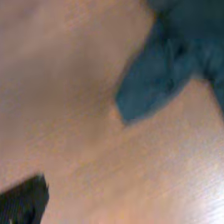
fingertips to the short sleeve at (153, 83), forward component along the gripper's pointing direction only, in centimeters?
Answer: 14.7 centimeters.
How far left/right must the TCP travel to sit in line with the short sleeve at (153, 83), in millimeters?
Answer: Right by 12 millimeters.
